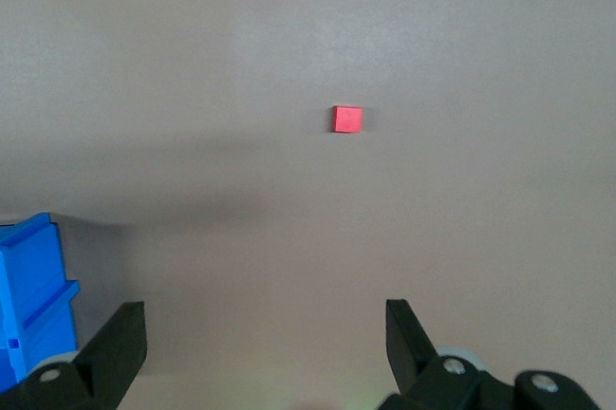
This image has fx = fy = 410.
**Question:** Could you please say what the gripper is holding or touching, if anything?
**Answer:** The gripper doesn't appear to be holding anything.

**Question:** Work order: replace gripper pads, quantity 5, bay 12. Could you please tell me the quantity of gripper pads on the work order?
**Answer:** 5 gripper pads

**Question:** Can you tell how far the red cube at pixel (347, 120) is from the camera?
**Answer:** 582 mm

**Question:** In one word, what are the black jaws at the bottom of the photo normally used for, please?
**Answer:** Gripping

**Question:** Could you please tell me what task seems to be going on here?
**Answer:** The robot seems to be getting ready to pick up a small object from the surface.

